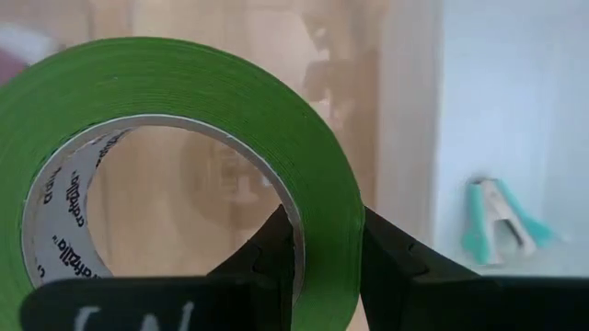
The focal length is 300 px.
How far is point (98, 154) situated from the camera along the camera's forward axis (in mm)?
105

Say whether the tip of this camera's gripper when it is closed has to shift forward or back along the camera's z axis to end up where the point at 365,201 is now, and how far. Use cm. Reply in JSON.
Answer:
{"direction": "forward", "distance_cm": 8.9}

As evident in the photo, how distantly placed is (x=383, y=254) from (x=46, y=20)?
0.720ft

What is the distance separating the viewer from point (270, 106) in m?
0.078

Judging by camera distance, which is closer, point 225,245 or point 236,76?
point 236,76

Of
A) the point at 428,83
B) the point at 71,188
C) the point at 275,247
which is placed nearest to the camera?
the point at 275,247

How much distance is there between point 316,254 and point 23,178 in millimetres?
82

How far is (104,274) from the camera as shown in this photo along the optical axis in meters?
0.112

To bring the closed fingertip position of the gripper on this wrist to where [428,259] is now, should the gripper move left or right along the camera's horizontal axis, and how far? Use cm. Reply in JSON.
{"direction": "right", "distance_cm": 1.9}

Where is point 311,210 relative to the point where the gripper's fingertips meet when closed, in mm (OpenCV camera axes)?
(-6, -8, -27)

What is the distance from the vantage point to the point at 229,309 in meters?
0.036

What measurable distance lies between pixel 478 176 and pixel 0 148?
0.237m

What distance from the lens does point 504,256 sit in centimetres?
19.1

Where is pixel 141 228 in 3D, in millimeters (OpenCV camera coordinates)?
(-99, 38, 188)

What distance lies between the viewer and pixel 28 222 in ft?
0.273

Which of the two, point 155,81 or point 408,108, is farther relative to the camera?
point 408,108

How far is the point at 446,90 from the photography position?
194 mm

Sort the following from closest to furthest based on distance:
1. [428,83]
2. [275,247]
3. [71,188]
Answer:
[275,247] < [71,188] < [428,83]

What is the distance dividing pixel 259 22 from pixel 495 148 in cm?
17.5

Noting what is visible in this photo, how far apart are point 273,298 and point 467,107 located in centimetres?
19.4

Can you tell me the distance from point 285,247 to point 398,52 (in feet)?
0.538

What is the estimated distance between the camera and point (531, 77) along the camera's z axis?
198 mm

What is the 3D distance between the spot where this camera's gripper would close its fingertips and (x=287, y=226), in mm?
28

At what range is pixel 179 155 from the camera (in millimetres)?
185

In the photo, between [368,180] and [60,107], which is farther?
[368,180]

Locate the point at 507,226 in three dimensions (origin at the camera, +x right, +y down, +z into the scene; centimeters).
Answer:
(13.8, 3.8, 19.3)

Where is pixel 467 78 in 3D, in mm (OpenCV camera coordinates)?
(113, -59, 195)
